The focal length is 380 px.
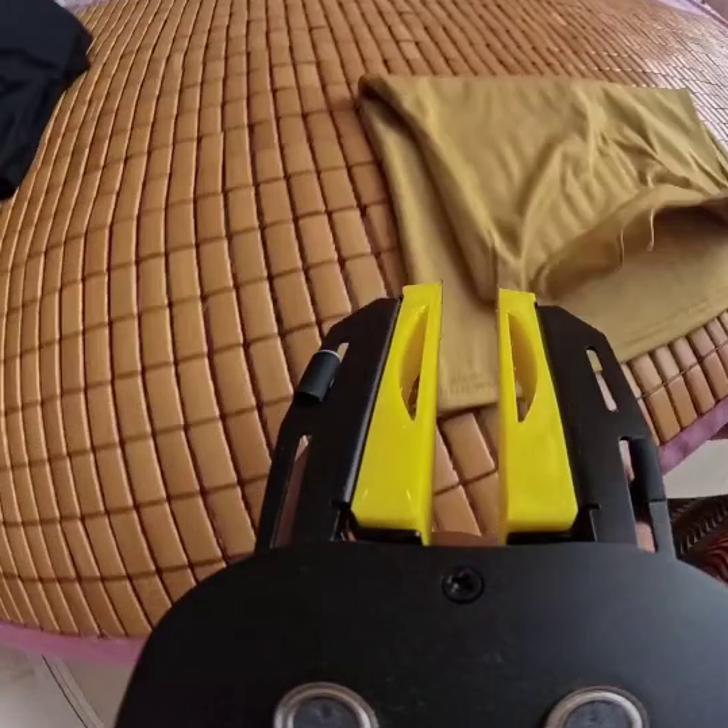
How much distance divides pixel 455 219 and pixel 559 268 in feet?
0.290

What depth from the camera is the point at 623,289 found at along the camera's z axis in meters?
0.248

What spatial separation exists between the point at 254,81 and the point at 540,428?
40.7 centimetres

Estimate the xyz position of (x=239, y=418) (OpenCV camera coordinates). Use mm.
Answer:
(-75, 33, 231)

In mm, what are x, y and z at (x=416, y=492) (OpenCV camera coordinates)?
(9, 24, 71)

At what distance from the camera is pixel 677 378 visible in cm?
22.8

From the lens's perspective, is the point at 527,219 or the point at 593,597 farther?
the point at 527,219

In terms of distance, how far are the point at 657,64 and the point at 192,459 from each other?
802mm

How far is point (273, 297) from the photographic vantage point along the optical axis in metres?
0.250

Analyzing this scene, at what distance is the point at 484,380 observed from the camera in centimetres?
22.9

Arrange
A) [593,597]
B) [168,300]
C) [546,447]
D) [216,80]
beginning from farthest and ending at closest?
[216,80]
[168,300]
[546,447]
[593,597]

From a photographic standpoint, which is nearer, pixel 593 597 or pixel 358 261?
pixel 593 597

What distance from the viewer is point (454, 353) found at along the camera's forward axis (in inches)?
9.28

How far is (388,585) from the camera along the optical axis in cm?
5.4

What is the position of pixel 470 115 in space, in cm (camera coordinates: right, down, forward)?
(9.2, -23.8, 30.3)

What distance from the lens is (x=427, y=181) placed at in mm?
276

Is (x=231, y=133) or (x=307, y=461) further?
(x=231, y=133)

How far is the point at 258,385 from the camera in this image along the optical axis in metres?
0.235

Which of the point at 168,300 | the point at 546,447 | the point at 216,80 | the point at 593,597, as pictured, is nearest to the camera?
the point at 593,597

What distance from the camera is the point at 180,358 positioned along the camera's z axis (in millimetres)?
241

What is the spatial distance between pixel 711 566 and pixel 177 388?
545mm

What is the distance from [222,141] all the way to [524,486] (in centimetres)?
34.7

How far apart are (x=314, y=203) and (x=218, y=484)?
0.651 ft
